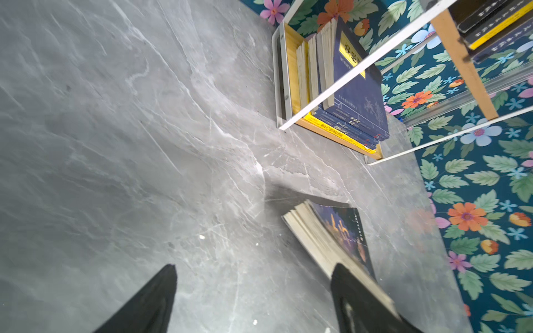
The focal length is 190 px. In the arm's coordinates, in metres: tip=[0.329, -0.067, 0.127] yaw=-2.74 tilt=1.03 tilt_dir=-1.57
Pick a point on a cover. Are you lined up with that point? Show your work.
Cover: at (339, 219)
Going straight down, the gripper lands at: (189, 270)
Offset right in the picture ≈ 0.221 m
Offset up in the picture ≈ 0.065 m
Picture right, in the arm's axes = (cos(yaw), sin(yaw)) = (cos(-2.74), sin(-2.74)) = (-0.920, -0.391)
Picture up, in the arm's axes = (-sin(yaw), cos(yaw)) = (0.391, -0.920)
Move = offset right * picture right + offset up * picture up = 0.221 * (-0.920, -0.391) + 0.065 * (0.391, -0.920) = (-0.178, -0.146) m
Target = tip + move = (0.329, -0.067) + (-0.178, -0.146) = (0.151, -0.213) m
Distance to move = sqrt((-0.178)^2 + (-0.146)^2) = 0.230 m
Lined up (within 0.02 m)? 0.230 >= 0.02, so no
